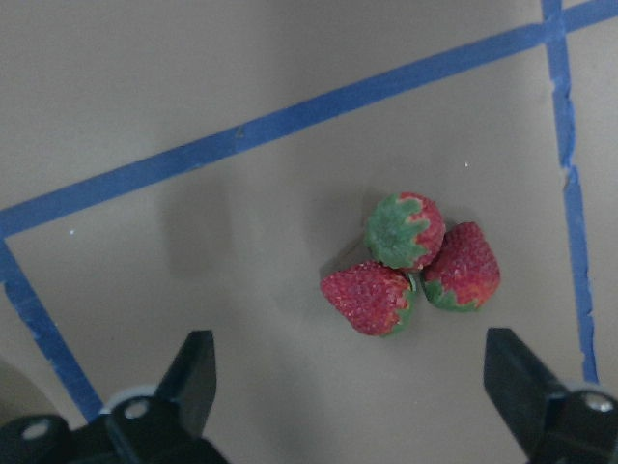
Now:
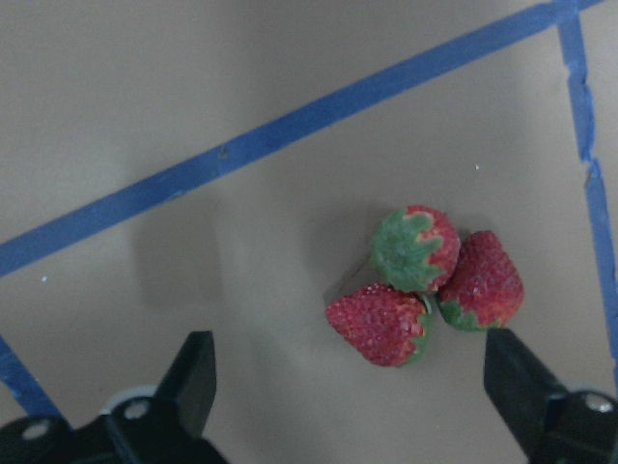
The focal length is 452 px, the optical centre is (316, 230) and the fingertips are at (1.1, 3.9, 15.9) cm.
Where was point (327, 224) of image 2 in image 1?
[328, 205]
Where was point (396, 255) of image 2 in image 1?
[387, 234]
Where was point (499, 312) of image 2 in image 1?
[476, 293]
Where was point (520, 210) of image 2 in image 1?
[503, 207]
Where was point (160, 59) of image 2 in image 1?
[193, 46]
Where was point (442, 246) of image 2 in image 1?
[429, 229]
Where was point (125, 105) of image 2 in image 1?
[157, 84]
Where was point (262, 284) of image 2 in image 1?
[266, 254]
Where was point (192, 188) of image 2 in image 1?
[210, 162]
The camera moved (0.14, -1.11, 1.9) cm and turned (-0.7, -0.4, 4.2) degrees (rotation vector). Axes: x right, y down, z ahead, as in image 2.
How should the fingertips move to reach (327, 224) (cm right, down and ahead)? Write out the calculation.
In image 1: (328, 205)
Lens distortion: small
With the camera's turn undone = (328, 205) rotated by (0.7, 0.4, -4.2) degrees = (329, 199)
Parallax in y = 199 − 224 = -25 px
Pixels from centre = 199 − 230 = -31 px
Depth = (focal length × move down − pixels from centre × move ahead) ÷ parallax = (452 × (-1.11) − (-31) × 1.9) ÷ (-25) = (-501.72 − (-58.9)) ÷ (-25) = -442.82 ÷ (-25) = 17.7 cm
Right of the camera = (x − centre x) × depth ÷ focal length = (327 − 316) × 17.7 ÷ 452 = 0.4 cm
Down from the camera = (y − centre y) × depth ÷ focal length = (224 − 230) × 17.7 ÷ 452 = -0.2 cm
Offset = (right, down, depth) − fingertips = (0.4, -0.2, 17.7) − (1.1, 3.9, 15.9) = (-0.7, -4.1, 1.8) cm
Between the fingers? no
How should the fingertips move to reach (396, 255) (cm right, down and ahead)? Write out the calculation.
In image 1: (387, 234)
Lens distortion: small
With the camera's turn undone = (387, 234) rotated by (0.7, 0.4, -4.2) degrees = (390, 223)
Parallax in y = 223 − 255 = -32 px
Pixels from centre = 223 − 230 = -7 px
Depth = (focal length × move down − pixels from centre × move ahead) ÷ parallax = (452 × (-1.11) − (-7) × 1.9) ÷ (-32) = (-501.72 − (-13.3)) ÷ (-32) = -488.42 ÷ (-32) = 15.3 cm
Right of the camera = (x − centre x) × depth ÷ focal length = (396 − 316) × 15.3 ÷ 452 = 2.7 cm
Down from the camera = (y − centre y) × depth ÷ focal length = (255 − 230) × 15.3 ÷ 452 = 0.8 cm
Offset = (right, down, depth) − fingertips = (2.7, 0.8, 15.3) − (1.1, 3.9, 15.9) = (1.6, -3.1, -0.6) cm
Between the fingers? no
